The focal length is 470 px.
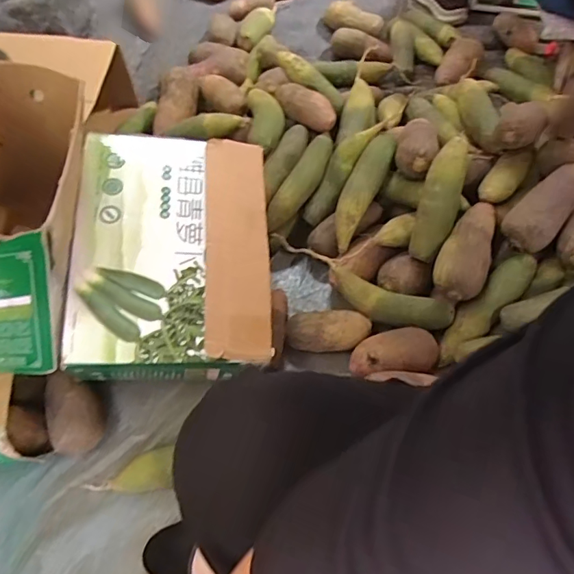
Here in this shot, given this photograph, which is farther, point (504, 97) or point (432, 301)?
point (504, 97)

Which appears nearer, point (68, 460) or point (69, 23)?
point (68, 460)

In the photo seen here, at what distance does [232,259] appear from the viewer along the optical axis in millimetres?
686

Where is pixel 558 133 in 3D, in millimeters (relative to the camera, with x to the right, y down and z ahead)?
(445, -251, 778)

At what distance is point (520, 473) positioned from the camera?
5.40 inches

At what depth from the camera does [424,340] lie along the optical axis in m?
0.733

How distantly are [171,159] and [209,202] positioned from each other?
0.094 m

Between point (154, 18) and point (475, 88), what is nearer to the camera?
point (475, 88)

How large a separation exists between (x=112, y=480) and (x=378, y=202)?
0.647 meters

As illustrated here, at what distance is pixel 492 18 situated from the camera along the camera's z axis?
1341 mm

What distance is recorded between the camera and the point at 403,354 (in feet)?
2.363

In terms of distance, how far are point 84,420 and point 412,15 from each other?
4.124ft

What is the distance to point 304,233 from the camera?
2.906ft

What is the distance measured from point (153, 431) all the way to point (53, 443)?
0.140 m

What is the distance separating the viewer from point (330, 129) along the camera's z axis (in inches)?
35.80

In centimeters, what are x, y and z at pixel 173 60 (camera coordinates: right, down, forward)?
(-32.2, -64.2, 134.7)

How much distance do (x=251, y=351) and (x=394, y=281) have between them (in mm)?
286

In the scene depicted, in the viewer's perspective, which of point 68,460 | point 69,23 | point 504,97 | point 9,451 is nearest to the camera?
point 9,451

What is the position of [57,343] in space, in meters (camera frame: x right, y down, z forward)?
(-0.305, 0.075, 0.630)

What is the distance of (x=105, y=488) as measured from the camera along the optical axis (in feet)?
2.225

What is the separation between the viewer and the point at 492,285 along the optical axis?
2.447 feet

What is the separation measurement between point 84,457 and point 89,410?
0.081 metres

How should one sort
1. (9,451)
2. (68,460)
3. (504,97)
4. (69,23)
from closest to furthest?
1. (9,451)
2. (68,460)
3. (504,97)
4. (69,23)
